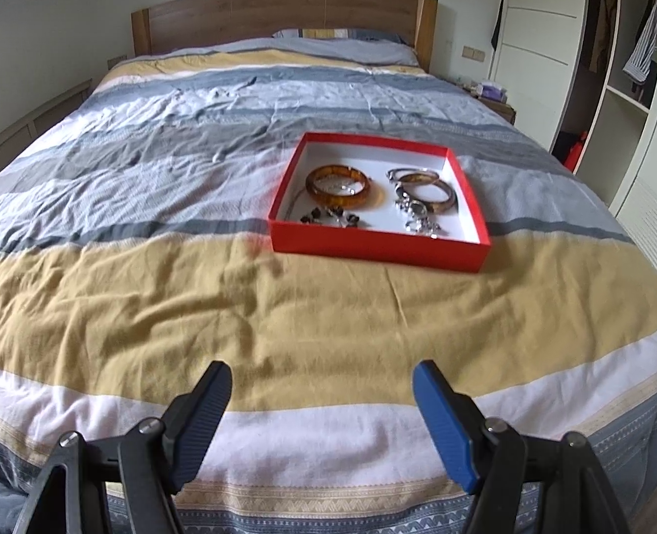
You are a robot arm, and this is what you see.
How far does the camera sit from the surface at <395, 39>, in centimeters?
approximately 135.6 centimeters

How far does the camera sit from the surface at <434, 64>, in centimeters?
approximately 157.6 centimeters

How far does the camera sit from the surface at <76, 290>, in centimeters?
approximately 21.9 centimeters

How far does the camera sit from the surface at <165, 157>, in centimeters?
approximately 42.1 centimeters

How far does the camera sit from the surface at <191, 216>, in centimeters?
approximately 30.7 centimeters

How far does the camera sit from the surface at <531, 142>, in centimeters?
approximately 61.8 centimeters

